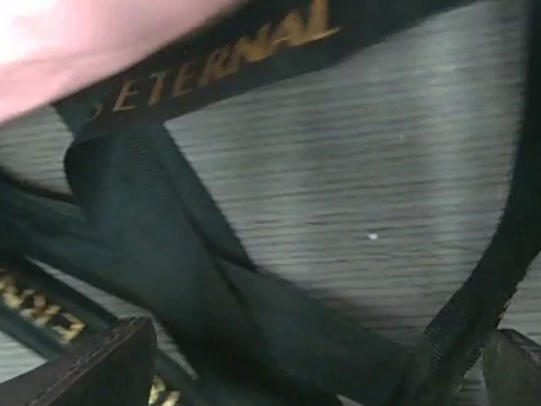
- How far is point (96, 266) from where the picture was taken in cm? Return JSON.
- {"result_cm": 18.8}
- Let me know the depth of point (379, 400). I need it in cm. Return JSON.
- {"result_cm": 17.0}
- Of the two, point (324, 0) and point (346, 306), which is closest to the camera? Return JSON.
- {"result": "point (324, 0)"}
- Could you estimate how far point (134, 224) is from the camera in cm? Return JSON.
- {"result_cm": 18.1}
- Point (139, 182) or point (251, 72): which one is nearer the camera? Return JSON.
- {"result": "point (251, 72)"}
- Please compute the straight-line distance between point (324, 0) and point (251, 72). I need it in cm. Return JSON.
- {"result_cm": 2.0}
